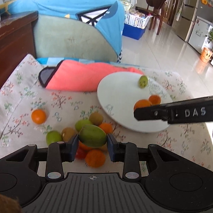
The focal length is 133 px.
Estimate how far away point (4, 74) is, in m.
0.284
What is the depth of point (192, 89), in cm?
100.1
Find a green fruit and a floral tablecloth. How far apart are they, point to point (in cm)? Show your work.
Green fruit: pixel (92, 135), depth ≈ 14.4 cm
Floral tablecloth: pixel (9, 110), depth ≈ 27.1 cm
Offset in the image plane ≈ 19.9 cm
Depth offset = 27.1 - 14.4 = 12.7 cm
Distance = sqrt(offset in the image plane^2 + depth offset^2) = sqrt(19.9^2 + 12.7^2) = 23.6 cm
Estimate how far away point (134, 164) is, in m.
0.070
